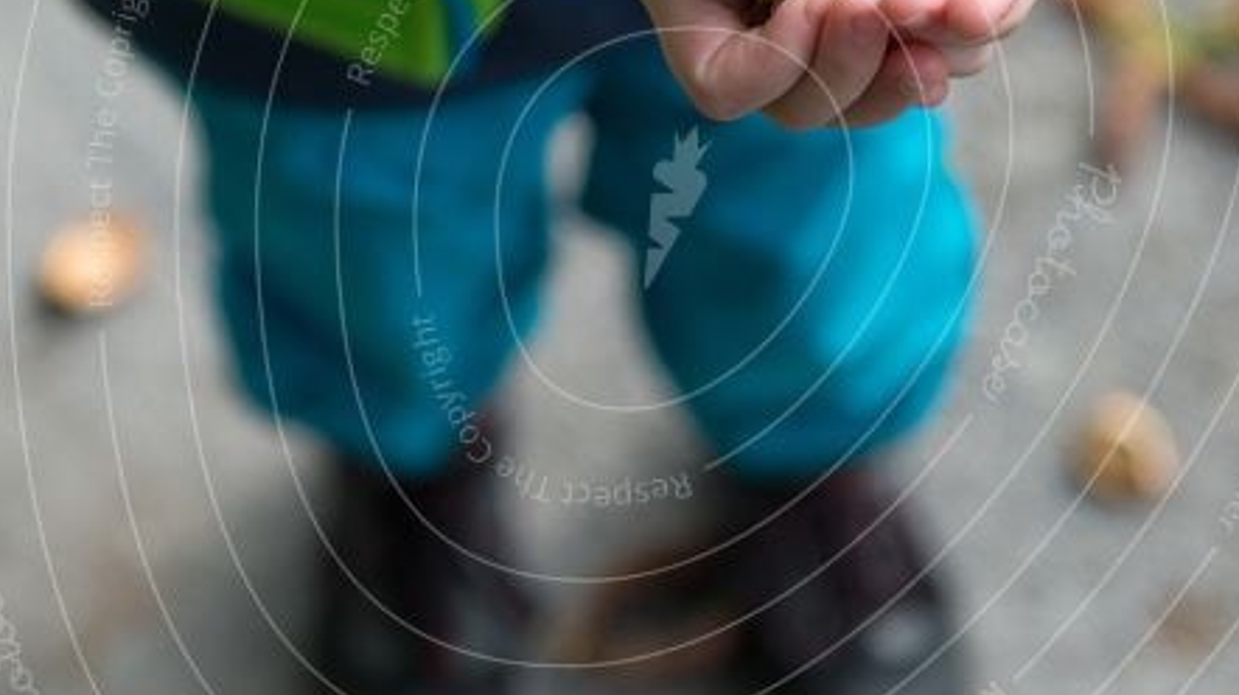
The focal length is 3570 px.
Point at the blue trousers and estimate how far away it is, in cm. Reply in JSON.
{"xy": [472, 219], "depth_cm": 106.3}
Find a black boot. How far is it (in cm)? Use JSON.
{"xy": [416, 634], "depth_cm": 119.2}
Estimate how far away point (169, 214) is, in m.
1.295
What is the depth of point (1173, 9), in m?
1.304
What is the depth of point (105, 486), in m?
1.242
